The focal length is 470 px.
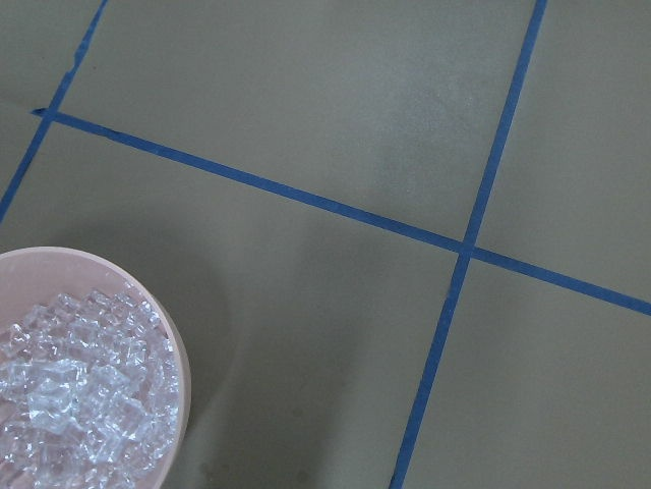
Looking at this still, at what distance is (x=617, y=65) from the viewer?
433mm

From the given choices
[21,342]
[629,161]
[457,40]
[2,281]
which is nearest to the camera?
[2,281]

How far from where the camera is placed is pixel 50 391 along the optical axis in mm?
334

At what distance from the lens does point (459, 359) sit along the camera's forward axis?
0.384 metres

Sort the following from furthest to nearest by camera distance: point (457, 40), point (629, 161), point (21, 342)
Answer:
point (457, 40)
point (629, 161)
point (21, 342)

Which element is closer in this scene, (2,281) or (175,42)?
(2,281)

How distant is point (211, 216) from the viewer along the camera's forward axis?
0.416 meters

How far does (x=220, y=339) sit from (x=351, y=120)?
22.6 centimetres

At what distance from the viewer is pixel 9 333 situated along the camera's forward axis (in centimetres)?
36.7

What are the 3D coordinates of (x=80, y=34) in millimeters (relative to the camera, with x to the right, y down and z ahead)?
(-241, -205, 460)

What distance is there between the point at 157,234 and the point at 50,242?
9.6cm

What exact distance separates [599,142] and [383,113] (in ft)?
0.634

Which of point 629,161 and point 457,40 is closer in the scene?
point 629,161

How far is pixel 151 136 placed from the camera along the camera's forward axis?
43.5cm

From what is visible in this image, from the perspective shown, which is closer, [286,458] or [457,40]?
[286,458]

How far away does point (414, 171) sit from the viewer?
0.418 m

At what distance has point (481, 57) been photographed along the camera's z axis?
0.439 metres

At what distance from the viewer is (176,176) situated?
0.425m

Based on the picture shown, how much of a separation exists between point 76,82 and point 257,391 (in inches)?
13.26

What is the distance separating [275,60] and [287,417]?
321mm

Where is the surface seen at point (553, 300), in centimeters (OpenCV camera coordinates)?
(18.9, 4.7, 39.2)

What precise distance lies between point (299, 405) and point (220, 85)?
0.297 m

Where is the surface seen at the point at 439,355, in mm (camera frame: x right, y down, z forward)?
(93, 92, 386)
